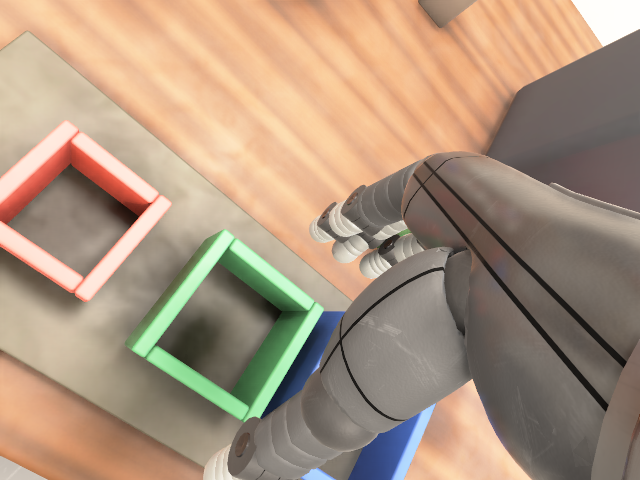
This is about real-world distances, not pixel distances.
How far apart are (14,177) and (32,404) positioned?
139 mm

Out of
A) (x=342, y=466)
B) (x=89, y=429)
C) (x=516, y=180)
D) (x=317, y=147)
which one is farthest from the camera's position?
(x=317, y=147)

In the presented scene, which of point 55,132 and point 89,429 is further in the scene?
point 89,429

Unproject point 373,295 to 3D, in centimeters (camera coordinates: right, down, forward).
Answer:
(1.0, 1.1, 8.3)

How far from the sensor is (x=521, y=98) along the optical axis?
502mm

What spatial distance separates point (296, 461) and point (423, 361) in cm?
4.3

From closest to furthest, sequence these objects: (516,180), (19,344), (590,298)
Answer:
(590,298) < (516,180) < (19,344)

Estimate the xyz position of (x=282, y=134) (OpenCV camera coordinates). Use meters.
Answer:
(-0.032, -0.090, 0.371)

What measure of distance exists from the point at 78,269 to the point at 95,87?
12.1 cm

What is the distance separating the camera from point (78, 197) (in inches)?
10.84

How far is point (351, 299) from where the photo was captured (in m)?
0.382

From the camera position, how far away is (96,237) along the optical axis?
0.910ft

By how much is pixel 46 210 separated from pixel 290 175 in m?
0.179

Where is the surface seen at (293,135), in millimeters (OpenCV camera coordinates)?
(-23, -90, 376)

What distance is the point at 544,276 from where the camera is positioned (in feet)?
0.198

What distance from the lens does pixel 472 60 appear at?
50.7cm

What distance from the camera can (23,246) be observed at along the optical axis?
215mm

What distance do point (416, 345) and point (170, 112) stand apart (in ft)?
1.001

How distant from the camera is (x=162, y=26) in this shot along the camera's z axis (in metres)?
0.333

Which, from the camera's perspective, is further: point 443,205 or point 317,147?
point 317,147

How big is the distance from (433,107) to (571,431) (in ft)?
1.489

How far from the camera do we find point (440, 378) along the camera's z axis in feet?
0.252

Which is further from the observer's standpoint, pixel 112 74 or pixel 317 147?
pixel 317 147
